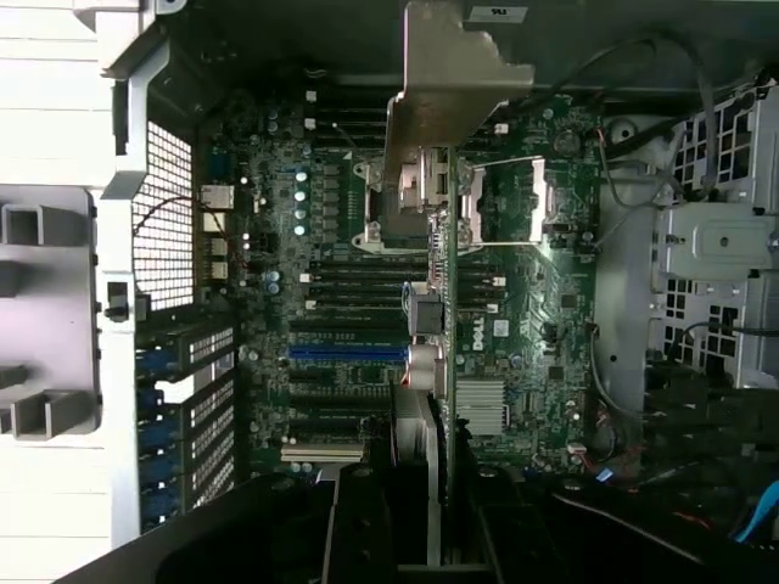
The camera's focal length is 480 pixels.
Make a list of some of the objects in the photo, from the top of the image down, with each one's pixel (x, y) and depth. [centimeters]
green computer motherboard: [325, 336]; 38.1 cm
gray plastic panel: [49, 354]; 39.7 cm

